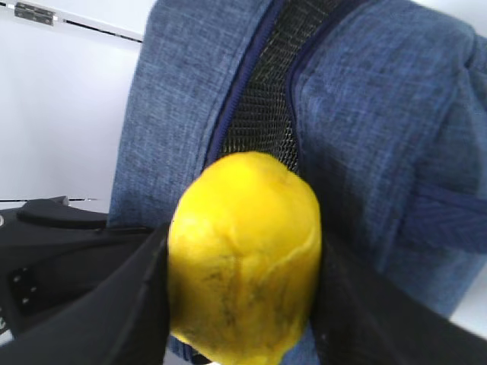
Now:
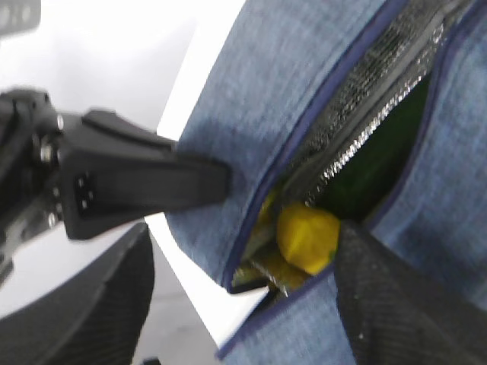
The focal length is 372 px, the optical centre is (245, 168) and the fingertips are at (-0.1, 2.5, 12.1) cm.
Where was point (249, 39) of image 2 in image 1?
[143, 111]
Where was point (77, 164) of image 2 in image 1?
[13, 264]
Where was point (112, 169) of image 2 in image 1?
[48, 259]
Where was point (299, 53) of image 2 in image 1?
[185, 116]
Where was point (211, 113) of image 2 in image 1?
[128, 185]
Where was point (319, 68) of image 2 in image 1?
[204, 127]
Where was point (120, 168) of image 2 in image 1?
[56, 258]
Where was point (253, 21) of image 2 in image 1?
[143, 95]
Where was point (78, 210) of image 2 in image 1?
[18, 308]
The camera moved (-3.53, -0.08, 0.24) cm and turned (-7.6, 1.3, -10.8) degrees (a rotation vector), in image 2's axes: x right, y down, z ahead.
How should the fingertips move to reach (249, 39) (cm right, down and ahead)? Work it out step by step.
Same point in image 1: (143, 111)
Lens distortion: small
Without the rotation = (143, 111) rotated by (7.6, -1.3, 10.8) degrees = (148, 39)
Disparity in x = 148 - 249 = -101 px
Pixels from centre = 148 - 245 = -97 px
Depth = (focal length * move right - pixels from centre * move ahead) / disparity = (372 * (-3.53) - (-97) * 0.24) / (-101) = (-1313.16 - (-23.28)) / (-101) = -1289.88 / (-101) = 12.8 cm
Right of the camera = (x - centre x) * depth / focal length = (249 - 245) * 12.8 / 372 = 0.1 cm
Down from the camera = (y - centre y) * depth / focal length = (39 - 168) * 12.8 / 372 = -4.4 cm
Offset = (right, down, depth) - fingertips = (0.1, -4.4, 12.8) - (-0.1, 2.5, 12.1) = (0.2, -6.9, 0.7) cm
Between the fingers? no
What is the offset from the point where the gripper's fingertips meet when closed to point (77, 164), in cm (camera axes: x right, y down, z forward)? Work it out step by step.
Same point in image 1: (13, 264)
Lens distortion: small
Without the rotation = (13, 264) rotated by (7.6, -1.3, 10.8) degrees = (-4, 169)
Disparity in x = -4 - 77 = -81 px
Pixels from centre = -4 - 245 = -249 px
Depth = (focal length * move right - pixels from centre * move ahead) / disparity = (372 * (-3.53) - (-249) * 0.24) / (-81) = (-1313.16 - (-59.76)) / (-81) = -1253.4 / (-81) = 15.5 cm
Right of the camera = (x - centre x) * depth / focal length = (77 - 245) * 15.5 / 372 = -7.0 cm
Down from the camera = (y - centre y) * depth / focal length = (164 - 168) * 15.5 / 372 = -0.2 cm
Offset = (right, down, depth) - fingertips = (-7.0, -0.2, 15.5) - (-0.1, 2.5, 12.1) = (-6.9, -2.7, 3.4) cm
Between the fingers? no
